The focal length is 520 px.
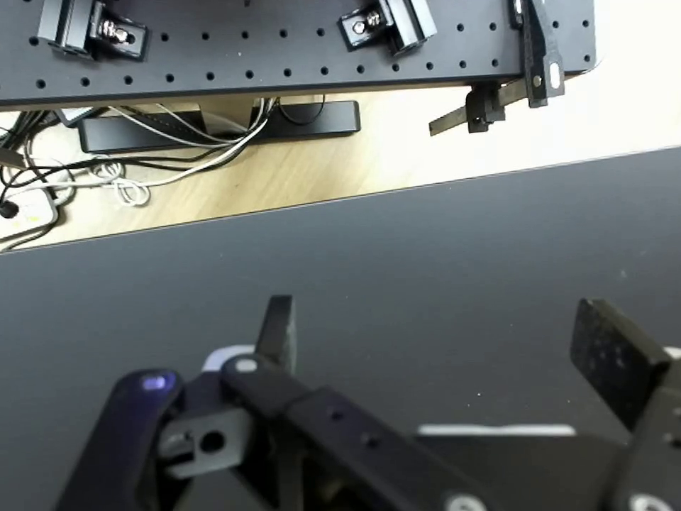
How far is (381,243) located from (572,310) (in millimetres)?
211

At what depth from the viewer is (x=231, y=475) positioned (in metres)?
0.118

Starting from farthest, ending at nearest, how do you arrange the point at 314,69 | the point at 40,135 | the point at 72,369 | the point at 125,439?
the point at 40,135, the point at 314,69, the point at 72,369, the point at 125,439

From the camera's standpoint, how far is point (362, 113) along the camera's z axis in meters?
1.403

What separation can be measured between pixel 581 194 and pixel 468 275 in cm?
14.0

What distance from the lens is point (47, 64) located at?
45.5 cm

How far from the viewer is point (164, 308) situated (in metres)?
0.440

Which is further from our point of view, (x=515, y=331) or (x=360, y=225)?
(x=515, y=331)

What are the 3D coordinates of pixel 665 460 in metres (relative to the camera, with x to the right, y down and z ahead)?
(0.050, 0.031, 0.080)

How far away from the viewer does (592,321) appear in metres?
0.150

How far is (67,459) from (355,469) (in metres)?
0.446

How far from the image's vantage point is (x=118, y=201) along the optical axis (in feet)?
4.249

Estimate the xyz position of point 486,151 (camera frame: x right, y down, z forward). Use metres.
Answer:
(0.413, -0.295, 1.476)

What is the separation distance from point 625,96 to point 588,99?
0.121 m

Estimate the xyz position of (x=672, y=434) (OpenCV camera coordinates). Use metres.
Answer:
(0.056, 0.030, 0.087)

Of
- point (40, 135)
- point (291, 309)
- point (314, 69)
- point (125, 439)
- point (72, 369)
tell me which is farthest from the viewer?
point (40, 135)

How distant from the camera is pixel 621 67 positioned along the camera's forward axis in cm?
152.9

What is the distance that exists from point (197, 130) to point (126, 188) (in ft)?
0.757

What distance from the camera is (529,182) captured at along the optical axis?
0.499 m

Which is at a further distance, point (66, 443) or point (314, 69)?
point (314, 69)

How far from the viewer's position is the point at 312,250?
461 mm

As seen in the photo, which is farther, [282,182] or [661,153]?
[282,182]

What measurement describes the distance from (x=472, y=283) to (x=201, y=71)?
0.321 metres
